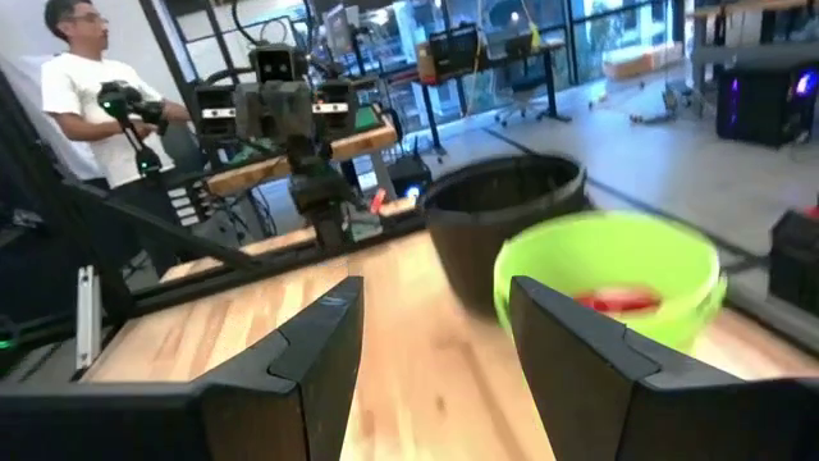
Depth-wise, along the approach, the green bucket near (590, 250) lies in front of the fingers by 0.246 metres.
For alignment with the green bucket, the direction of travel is right.
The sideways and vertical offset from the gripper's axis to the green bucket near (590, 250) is 0.152 metres right and 0.093 metres down.
